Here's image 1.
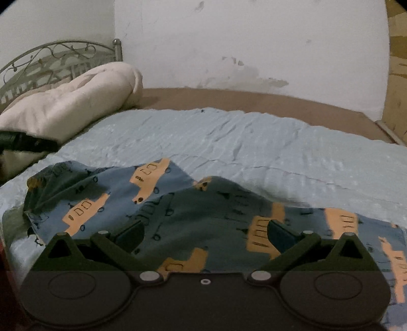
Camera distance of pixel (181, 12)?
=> 1103 mm
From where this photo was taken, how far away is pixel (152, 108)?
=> 957 mm
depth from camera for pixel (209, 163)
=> 342 mm
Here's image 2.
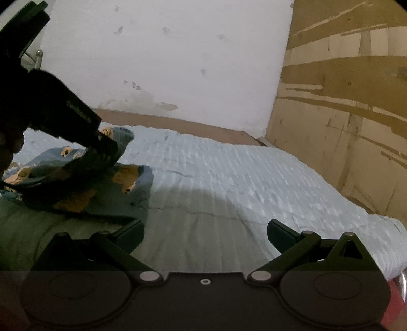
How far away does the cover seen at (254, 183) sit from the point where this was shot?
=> 445 mm
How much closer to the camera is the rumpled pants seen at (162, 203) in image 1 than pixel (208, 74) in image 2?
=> 1066 mm
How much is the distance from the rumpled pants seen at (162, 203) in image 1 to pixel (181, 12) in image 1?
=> 1596 mm
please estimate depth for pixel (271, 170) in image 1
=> 303 mm
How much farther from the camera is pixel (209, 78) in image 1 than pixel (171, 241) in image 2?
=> 1136 mm
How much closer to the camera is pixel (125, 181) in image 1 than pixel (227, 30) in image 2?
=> 880 mm
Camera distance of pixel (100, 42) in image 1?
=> 1294 mm
